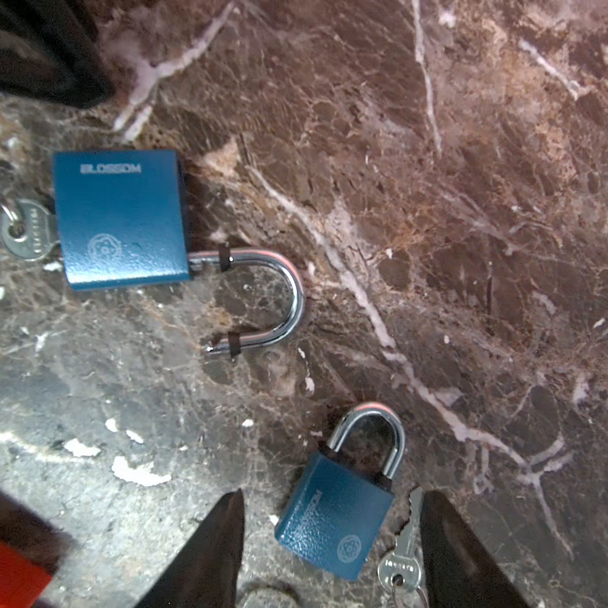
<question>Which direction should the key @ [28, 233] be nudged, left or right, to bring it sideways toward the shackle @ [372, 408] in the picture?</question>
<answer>Right</answer>
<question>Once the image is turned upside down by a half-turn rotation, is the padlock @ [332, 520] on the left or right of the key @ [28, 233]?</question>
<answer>Left</answer>
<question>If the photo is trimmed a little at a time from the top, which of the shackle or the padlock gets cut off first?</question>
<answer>The shackle</answer>
